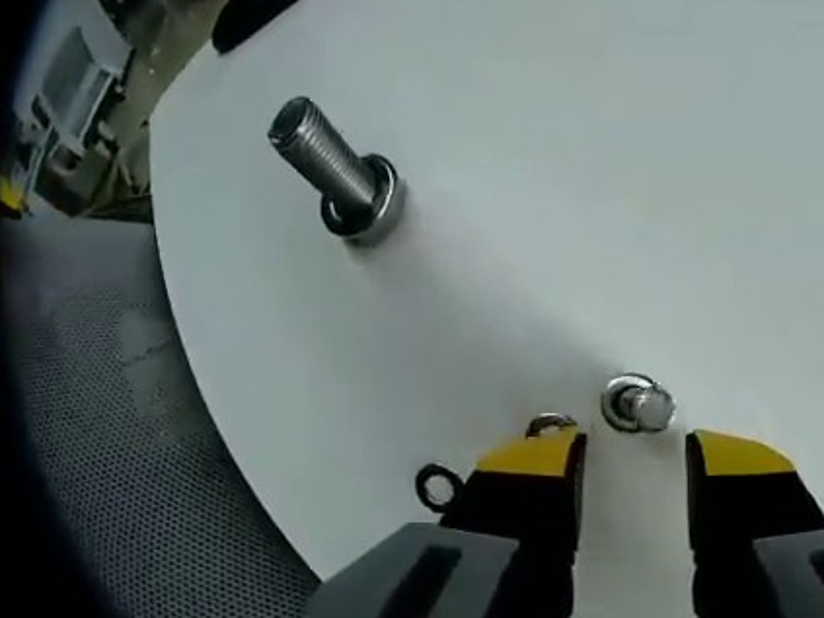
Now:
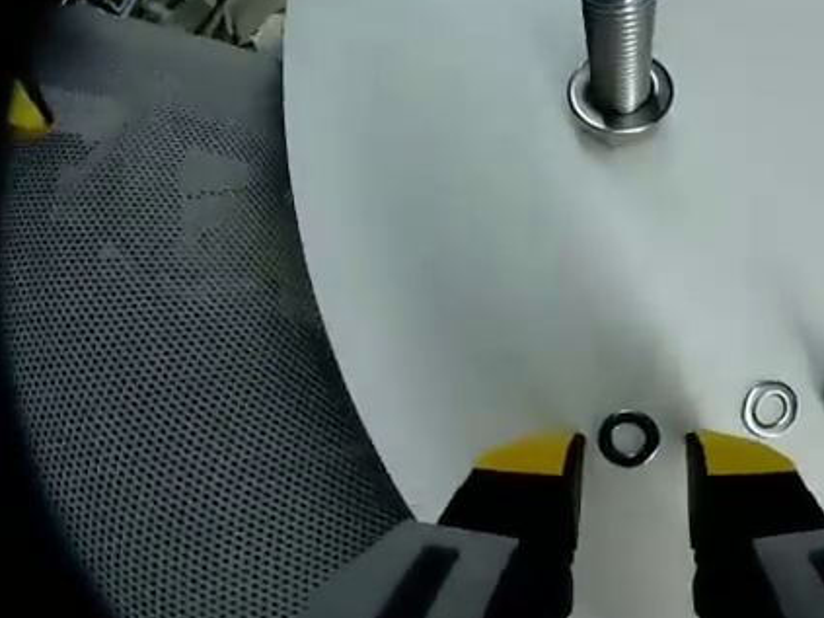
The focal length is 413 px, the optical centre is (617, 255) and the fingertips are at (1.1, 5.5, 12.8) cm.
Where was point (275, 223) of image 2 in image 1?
[173, 367]
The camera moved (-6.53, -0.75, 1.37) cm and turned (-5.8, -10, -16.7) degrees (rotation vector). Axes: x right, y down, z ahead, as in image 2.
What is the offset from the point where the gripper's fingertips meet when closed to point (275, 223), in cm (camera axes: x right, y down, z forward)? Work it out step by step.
In image 1: (173, 367)
Lens distortion: too large to triangulate
Depth ≈ 15.0 cm
Right of the camera ≈ -16.8 cm
Down from the camera ≈ -1.6 cm
From the fingertips = (right, down, depth) - fingertips = (-16.8, -1.6, 15.0) - (1.1, 5.5, 12.8) = (-17.9, -7.1, 2.2) cm
Between the fingers? no
